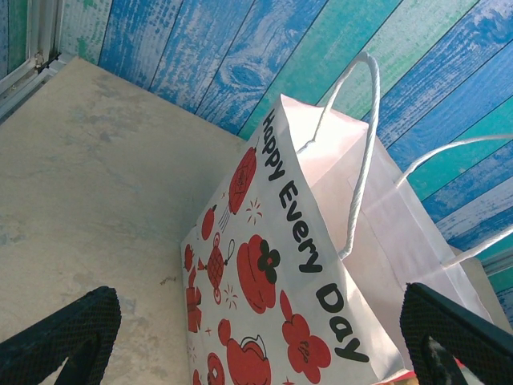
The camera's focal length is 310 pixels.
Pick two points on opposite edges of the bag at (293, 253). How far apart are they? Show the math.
Physical size: about 26.1 cm
Edge pixels: (186, 301), (416, 198)
Size in pixels = sqrt((416 - 186)^2 + (301 - 198)^2) = 252 px
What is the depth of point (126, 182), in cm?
43.7
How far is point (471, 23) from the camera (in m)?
0.485
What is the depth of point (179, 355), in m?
0.344
